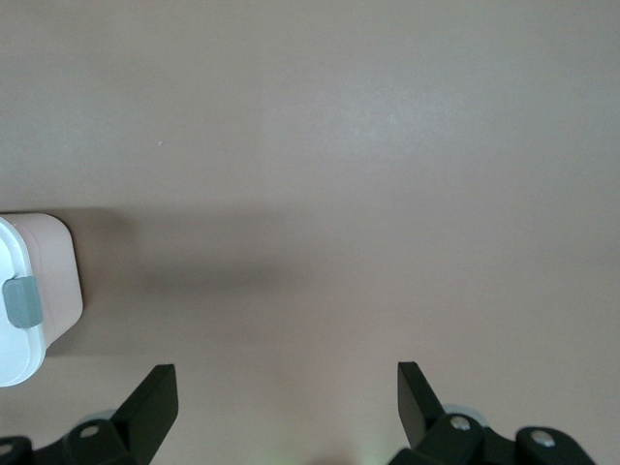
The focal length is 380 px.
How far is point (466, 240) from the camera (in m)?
0.600
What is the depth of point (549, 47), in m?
0.540
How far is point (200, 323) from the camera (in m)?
0.639
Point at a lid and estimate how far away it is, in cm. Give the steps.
Location: (22, 339)
Edges: (22, 240), (22, 381)
Span in the image = 381 − 240 = 141 px
Physical span ≈ 18.9 cm
Depth = focal length × physical span / span in the image = 380 × 18.9 / 141 = 50.9 cm
